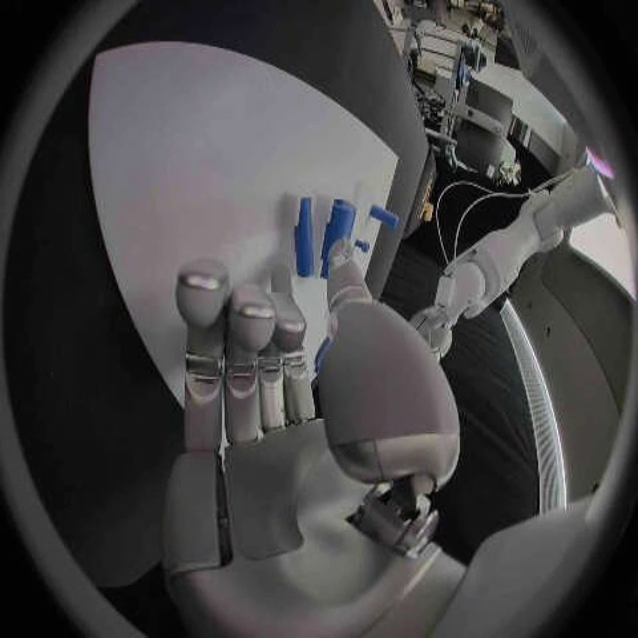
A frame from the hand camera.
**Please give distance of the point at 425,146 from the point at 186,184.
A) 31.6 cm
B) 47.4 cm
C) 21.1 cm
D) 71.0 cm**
D

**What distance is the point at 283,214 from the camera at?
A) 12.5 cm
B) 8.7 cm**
A

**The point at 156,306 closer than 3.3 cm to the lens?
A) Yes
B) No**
B

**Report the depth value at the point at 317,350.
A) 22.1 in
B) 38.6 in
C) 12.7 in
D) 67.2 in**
C

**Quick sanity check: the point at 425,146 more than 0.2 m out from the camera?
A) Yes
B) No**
A

